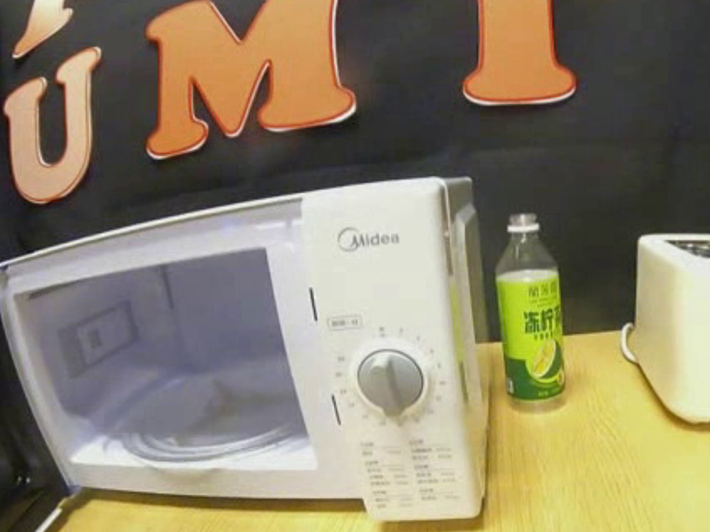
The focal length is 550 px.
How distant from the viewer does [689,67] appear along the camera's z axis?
0.596 metres

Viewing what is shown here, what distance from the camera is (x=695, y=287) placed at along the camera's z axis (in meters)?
0.354

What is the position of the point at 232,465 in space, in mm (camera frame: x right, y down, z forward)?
(-108, 171, 396)

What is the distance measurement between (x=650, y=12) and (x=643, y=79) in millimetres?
125

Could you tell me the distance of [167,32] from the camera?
0.758 metres

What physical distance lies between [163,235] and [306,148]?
1.451 feet

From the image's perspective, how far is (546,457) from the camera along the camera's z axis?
0.389 m

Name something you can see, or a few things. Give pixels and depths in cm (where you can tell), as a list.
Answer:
- microwave oven (249,356)
- tabletop (635,524): 26.9 cm

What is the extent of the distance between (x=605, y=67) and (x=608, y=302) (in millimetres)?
383

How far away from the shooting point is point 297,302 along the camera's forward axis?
0.331 meters

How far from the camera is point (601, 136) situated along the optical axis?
65.1 centimetres

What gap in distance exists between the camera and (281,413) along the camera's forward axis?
453 millimetres

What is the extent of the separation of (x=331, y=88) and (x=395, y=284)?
20.73 inches

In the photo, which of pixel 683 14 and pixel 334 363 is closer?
pixel 334 363

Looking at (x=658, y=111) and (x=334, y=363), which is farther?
(x=658, y=111)

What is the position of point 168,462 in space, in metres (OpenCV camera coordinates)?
(-0.174, 0.176, 0.418)

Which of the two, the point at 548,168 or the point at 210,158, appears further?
the point at 210,158

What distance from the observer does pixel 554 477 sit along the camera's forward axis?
0.354 meters
